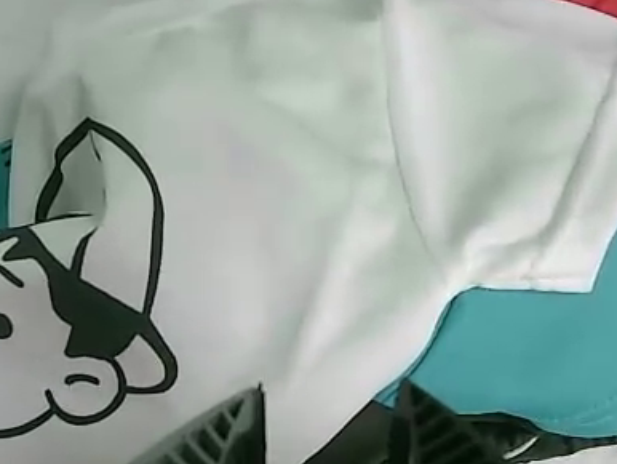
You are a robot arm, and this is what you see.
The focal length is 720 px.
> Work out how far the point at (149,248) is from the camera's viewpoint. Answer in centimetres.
19 centimetres
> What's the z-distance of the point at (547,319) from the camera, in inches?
8 inches
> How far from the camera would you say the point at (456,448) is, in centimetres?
11 centimetres
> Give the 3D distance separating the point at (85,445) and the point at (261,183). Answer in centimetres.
9 centimetres
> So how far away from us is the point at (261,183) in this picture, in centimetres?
21 centimetres
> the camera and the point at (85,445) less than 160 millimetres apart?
no
